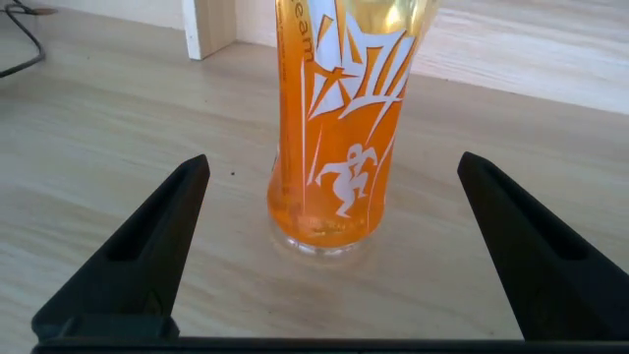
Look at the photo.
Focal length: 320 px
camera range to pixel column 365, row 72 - 4.4 in
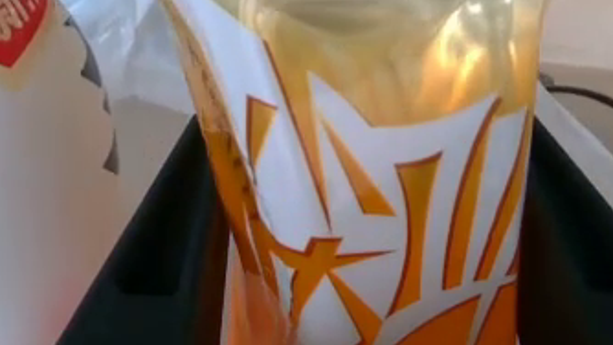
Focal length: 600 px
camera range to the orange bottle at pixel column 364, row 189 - 3.1 in
